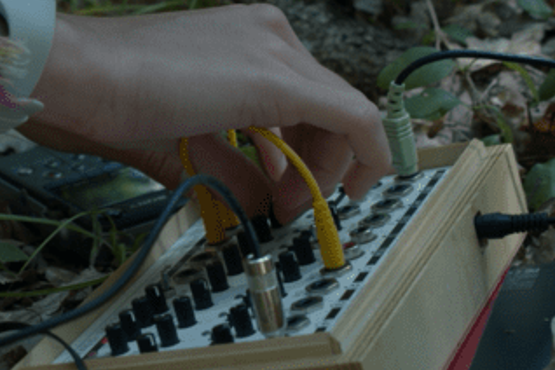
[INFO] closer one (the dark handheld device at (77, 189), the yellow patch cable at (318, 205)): The yellow patch cable.
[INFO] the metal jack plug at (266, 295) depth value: 54.0 centimetres.
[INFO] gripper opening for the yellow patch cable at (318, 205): 0.5 centimetres.
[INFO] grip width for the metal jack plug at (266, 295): 1.1 centimetres.
